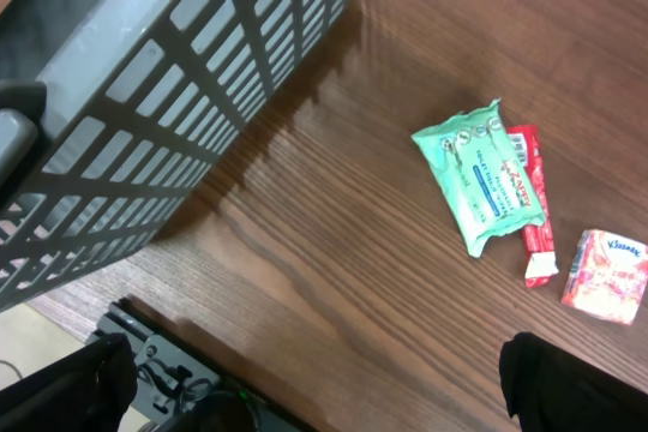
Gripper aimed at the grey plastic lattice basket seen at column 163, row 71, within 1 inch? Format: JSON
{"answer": false}
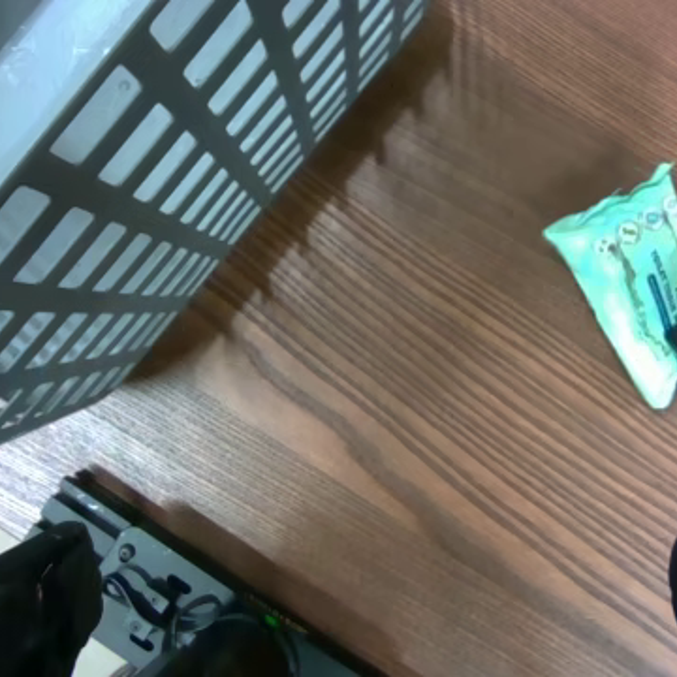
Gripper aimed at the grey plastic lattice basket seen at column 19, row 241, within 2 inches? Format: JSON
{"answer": false}
